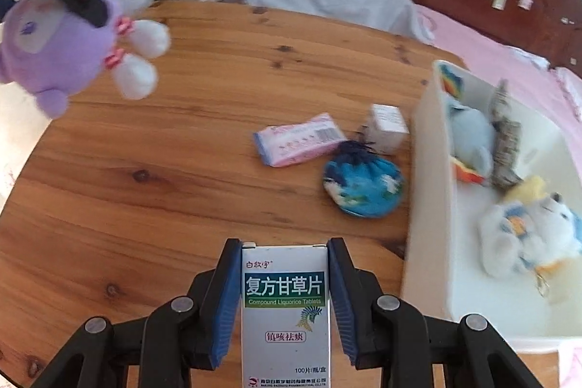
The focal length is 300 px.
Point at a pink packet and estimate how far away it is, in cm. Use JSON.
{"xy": [282, 145], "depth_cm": 28.5}
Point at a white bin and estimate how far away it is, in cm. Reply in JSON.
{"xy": [446, 281], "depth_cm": 15.5}
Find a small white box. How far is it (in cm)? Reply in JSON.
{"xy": [384, 128], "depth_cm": 29.3}
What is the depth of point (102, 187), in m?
0.254
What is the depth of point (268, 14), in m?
0.494
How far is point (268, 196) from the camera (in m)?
0.273
